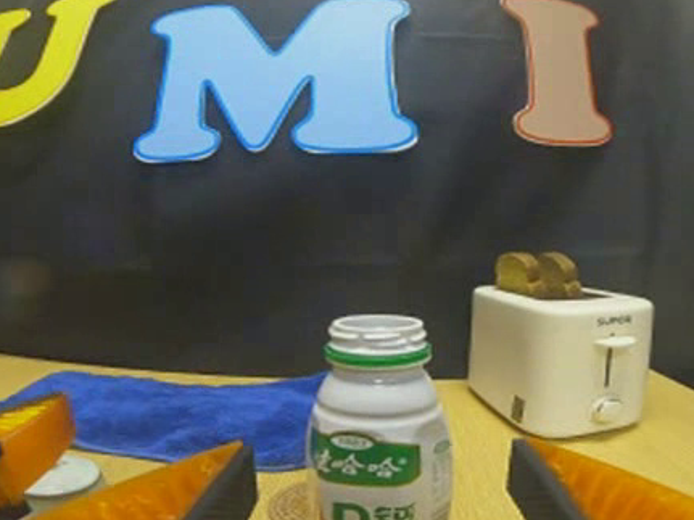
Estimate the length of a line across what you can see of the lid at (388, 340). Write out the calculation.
Physical span ≈ 3.7 cm
Endpoints: (330, 340), (425, 340)
Span in the image = 425 - 330 = 95 px
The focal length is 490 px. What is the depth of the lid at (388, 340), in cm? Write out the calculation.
Distance = focal length · physical span / span in the image = 490 · 3.7 / 95 = 19.1 cm
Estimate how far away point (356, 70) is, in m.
0.575
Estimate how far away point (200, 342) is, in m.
0.641
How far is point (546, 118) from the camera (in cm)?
58.0
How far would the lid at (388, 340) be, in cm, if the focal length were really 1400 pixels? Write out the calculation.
Distance = focal length · physical span / span in the image = 1400 · 3.7 / 95 = 54.5 cm
